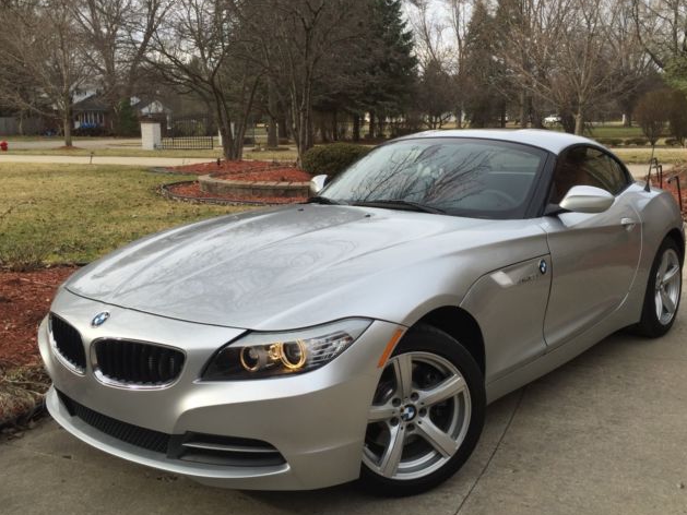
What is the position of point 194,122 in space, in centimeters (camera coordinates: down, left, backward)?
(-1041, 1145, -5727)

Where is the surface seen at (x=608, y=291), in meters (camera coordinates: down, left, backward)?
(0.21, -1.59, -4.36)

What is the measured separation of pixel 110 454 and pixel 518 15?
36.5 metres

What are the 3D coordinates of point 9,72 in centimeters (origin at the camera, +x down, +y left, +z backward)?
(-1009, 1820, -4075)

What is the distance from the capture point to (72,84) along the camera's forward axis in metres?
39.5

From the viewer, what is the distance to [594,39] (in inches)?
889

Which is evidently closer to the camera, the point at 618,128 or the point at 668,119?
the point at 668,119

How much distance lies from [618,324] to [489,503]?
6.86 ft

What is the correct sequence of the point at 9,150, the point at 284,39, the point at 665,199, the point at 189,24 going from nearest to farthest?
the point at 665,199 < the point at 284,39 < the point at 189,24 < the point at 9,150

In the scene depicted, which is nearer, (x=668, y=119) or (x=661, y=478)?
(x=661, y=478)

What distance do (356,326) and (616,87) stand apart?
25509mm

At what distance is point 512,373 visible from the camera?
3.54m

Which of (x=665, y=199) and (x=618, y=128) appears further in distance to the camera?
(x=618, y=128)

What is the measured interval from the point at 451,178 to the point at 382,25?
1330 inches

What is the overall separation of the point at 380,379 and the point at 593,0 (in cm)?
2424

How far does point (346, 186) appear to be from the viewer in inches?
181

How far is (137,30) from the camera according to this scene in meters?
21.1

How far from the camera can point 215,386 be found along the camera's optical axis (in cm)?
260

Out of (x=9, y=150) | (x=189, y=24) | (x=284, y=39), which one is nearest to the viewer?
(x=284, y=39)

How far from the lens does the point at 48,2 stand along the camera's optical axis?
8393 mm

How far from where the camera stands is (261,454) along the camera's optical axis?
8.70ft

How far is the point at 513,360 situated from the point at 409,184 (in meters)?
1.25

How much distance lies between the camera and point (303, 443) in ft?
8.60
